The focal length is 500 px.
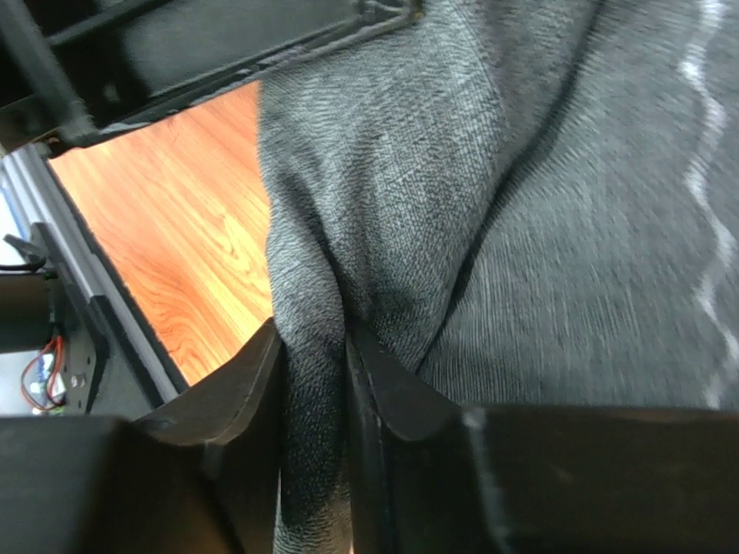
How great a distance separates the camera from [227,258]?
0.735 ft

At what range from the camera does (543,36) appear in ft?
0.397

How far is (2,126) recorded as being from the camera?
0.333 feet

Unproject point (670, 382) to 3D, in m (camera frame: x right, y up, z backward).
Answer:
(0.063, -0.022, -0.112)

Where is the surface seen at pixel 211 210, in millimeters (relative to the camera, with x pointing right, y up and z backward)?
(-77, 32, -233)

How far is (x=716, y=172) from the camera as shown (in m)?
0.108

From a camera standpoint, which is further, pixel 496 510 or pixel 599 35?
pixel 599 35

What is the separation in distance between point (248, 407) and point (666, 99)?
10.8 centimetres

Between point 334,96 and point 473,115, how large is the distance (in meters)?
0.037

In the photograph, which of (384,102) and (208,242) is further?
(208,242)

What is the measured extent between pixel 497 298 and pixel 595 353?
26mm

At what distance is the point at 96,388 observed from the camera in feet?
1.076

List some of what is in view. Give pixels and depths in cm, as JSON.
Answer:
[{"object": "napkin", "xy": [522, 208], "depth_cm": 13.2}]

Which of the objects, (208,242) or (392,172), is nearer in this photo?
(392,172)

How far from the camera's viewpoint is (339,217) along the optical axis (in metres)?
0.128

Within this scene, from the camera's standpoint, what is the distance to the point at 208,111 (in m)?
0.234

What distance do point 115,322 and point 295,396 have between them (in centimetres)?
26.6

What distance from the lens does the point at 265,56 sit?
0.117 m
